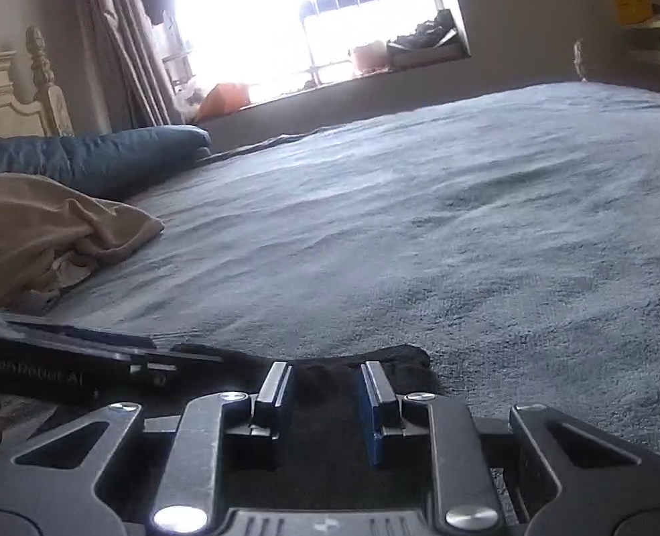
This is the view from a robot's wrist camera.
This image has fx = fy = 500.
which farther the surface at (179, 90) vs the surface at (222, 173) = surface at (179, 90)
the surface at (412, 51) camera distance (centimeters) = 214
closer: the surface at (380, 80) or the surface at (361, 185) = surface at (361, 185)
